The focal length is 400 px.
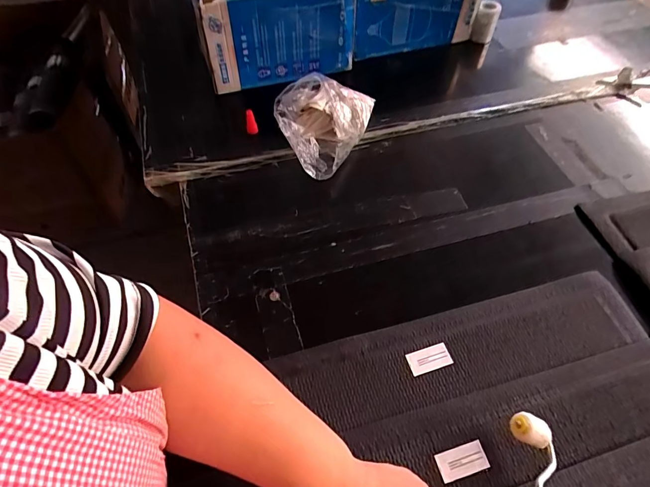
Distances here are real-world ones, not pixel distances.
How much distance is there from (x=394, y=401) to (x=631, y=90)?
2.458 feet

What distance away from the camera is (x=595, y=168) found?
0.648 m

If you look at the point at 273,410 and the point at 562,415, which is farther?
the point at 562,415

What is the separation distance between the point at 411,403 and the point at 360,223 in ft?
0.828

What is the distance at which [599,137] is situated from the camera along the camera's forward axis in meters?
0.678

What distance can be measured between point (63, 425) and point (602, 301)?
1.874ft

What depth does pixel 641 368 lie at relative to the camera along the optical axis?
0.451 metres

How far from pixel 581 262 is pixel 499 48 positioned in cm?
58.9

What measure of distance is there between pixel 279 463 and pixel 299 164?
0.436 meters

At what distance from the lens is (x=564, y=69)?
811 millimetres

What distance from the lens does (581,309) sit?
1.631 ft

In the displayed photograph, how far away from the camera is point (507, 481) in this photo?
15.13 inches

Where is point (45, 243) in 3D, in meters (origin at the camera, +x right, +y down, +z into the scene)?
(-0.208, 0.000, 0.295)

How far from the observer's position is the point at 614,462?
0.392 metres

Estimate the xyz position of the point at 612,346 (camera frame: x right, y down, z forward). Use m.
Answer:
(0.338, 0.121, 0.467)

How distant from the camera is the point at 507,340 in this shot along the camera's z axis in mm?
471

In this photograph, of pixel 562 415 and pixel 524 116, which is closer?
pixel 562 415

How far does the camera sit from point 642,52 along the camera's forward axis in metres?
0.847

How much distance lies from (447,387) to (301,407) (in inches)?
7.31

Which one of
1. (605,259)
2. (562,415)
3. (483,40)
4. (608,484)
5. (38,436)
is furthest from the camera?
(483,40)

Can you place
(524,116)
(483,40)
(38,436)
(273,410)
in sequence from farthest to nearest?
1. (483,40)
2. (524,116)
3. (273,410)
4. (38,436)

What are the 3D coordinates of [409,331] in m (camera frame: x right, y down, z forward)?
(0.102, 0.106, 0.479)

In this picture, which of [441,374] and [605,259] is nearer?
[441,374]
